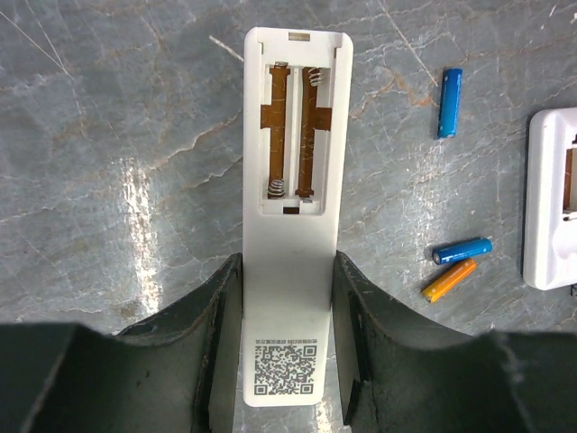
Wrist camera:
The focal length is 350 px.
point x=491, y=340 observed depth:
0.035 m.
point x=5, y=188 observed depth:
0.177 m.
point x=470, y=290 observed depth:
0.264 m.
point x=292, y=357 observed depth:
0.144 m.
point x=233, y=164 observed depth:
0.204 m.
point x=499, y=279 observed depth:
0.269 m.
